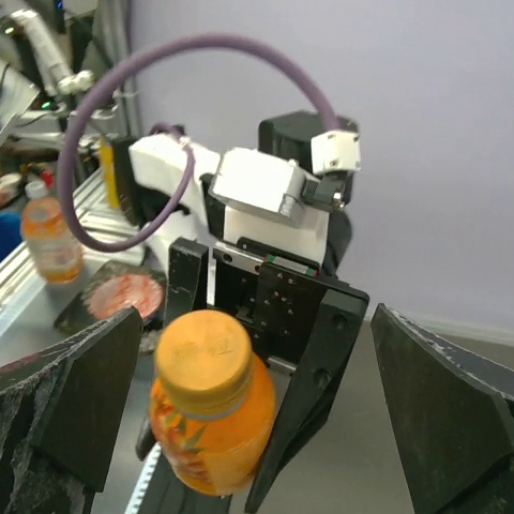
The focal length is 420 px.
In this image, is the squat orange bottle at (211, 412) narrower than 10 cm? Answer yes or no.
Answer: Yes.
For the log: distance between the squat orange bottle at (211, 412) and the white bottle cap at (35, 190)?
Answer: 70.9 cm.
